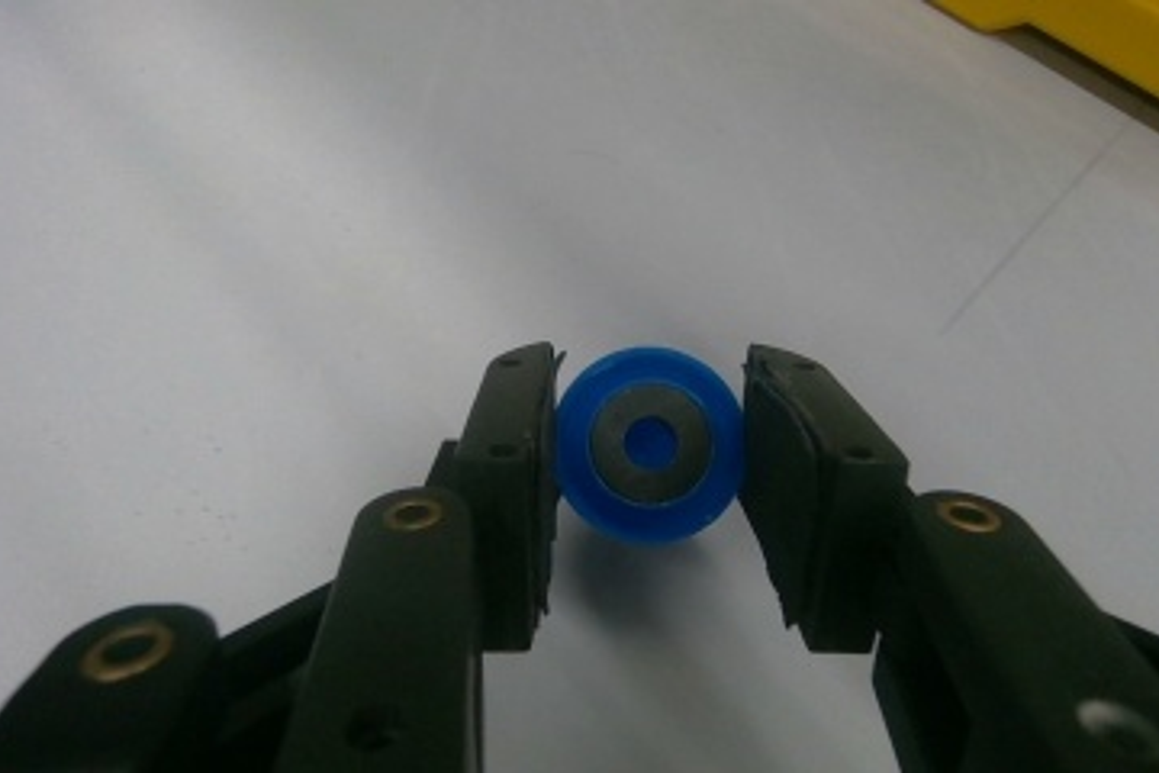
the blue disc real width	23 mm
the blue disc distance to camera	88 mm
